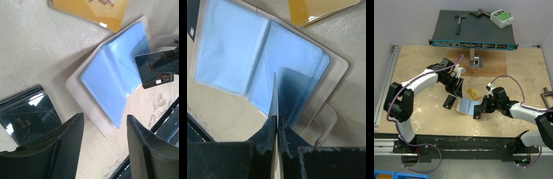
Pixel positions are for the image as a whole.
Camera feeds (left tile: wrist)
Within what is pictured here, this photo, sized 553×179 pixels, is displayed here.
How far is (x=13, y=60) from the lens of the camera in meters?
0.178

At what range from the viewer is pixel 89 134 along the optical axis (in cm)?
26.2

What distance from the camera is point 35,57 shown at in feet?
0.610

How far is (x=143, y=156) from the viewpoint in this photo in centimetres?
7.3

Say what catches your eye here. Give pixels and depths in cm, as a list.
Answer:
- dark card [154,70]: 24.2 cm
- black card [26,115]: 19.4 cm
- orange-yellow card [89,8]: 17.9 cm

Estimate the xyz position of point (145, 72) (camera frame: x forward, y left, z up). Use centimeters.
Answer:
(24.6, -8.9, 2.8)

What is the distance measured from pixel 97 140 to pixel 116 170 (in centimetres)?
11.4

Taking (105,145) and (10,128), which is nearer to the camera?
(10,128)

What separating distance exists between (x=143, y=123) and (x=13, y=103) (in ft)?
0.776

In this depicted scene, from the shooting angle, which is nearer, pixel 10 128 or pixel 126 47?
pixel 10 128

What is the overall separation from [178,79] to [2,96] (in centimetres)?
31.3

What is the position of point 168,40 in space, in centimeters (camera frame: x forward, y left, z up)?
(24.0, -12.7, 7.8)

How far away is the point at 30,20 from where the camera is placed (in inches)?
6.74

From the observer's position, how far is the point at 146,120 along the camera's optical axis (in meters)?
0.319

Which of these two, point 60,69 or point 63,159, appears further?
point 60,69

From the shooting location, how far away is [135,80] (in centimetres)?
25.2

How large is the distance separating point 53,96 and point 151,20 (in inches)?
7.14

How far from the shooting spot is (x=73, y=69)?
0.688ft
